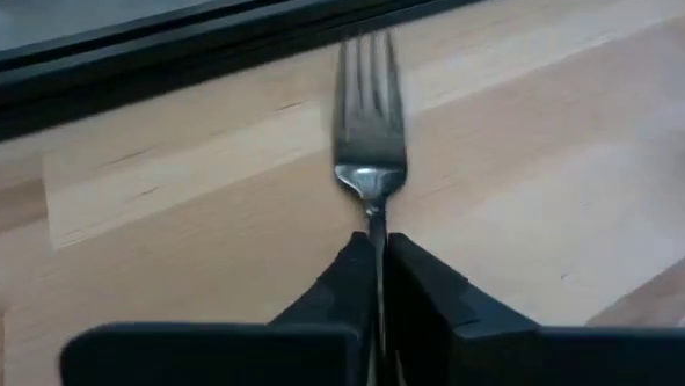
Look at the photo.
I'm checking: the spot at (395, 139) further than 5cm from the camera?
Yes.
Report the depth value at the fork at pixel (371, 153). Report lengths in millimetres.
About 115mm from the camera.
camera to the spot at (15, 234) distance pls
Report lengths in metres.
The spot at (15, 234) sits about 0.102m away.
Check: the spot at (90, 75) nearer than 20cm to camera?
Yes.
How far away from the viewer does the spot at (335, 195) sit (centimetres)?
11.1cm, roughly.
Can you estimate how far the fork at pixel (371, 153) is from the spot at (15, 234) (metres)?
Just about 0.102m.
